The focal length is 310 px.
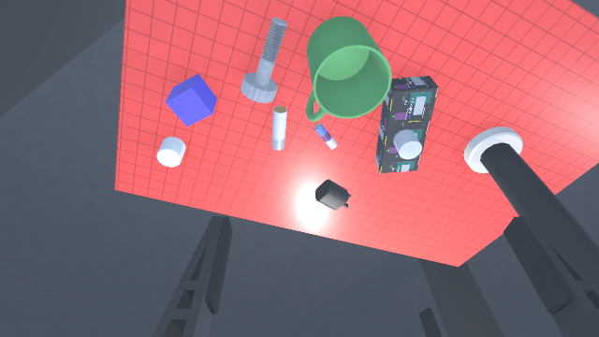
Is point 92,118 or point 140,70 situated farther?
point 92,118

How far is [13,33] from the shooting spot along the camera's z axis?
0.572 metres

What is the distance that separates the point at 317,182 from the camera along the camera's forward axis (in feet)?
1.923

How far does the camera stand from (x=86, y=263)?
7.521ft

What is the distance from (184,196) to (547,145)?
67.0 cm

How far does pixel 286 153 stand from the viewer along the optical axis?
21.17 inches

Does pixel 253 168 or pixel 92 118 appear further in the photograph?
pixel 92 118

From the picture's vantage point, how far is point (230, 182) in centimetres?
57.5

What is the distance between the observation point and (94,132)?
1.555m

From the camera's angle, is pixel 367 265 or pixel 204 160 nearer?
pixel 204 160

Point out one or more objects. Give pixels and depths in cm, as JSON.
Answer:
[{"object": "block", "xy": [192, 100], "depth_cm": 41.4}, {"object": "box", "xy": [404, 115], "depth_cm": 45.2}, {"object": "cap", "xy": [407, 144], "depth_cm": 45.0}, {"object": "mug", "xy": [347, 71], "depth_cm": 44.0}, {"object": "cylinder", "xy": [171, 152], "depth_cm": 48.1}, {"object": "bolt", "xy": [261, 81], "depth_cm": 41.2}]

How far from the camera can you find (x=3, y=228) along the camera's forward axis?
199.5cm

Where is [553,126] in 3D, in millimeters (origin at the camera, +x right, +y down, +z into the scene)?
(432, -71, 528)

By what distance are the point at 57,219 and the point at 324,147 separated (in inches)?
84.84

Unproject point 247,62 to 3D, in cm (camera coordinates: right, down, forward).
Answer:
(-7.2, -14.6, 42.8)

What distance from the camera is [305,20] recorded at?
396 mm

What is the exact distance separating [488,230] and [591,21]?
0.457 metres

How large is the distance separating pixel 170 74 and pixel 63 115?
4.662ft
